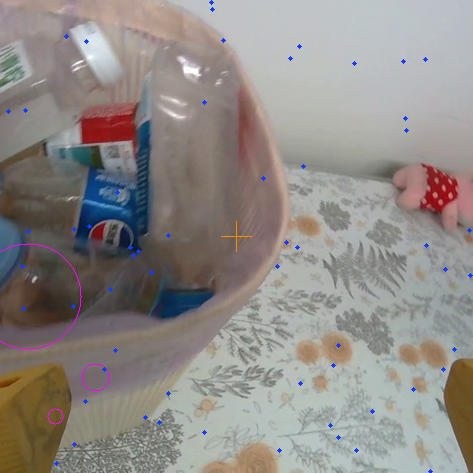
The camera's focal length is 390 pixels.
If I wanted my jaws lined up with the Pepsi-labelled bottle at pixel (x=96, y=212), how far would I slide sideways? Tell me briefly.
Around 96 millimetres left.
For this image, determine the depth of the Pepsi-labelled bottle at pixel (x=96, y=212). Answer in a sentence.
It's about 235 millimetres away.
